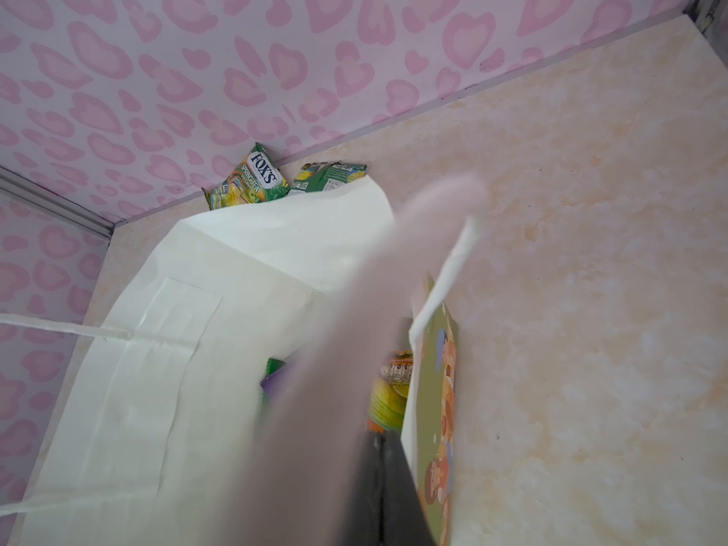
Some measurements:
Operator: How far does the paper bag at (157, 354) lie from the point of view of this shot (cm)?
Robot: Roughly 19.3 cm.
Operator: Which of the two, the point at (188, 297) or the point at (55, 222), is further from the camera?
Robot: The point at (55, 222).
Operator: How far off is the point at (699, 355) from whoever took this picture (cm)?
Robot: Roughly 25.6 cm.
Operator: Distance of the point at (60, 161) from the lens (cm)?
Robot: Roughly 62.8 cm.
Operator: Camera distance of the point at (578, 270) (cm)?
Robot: Roughly 31.9 cm.
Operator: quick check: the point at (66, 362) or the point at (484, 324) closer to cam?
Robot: The point at (484, 324).
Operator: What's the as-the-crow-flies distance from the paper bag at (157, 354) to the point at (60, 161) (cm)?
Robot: Roughly 68.6 cm.
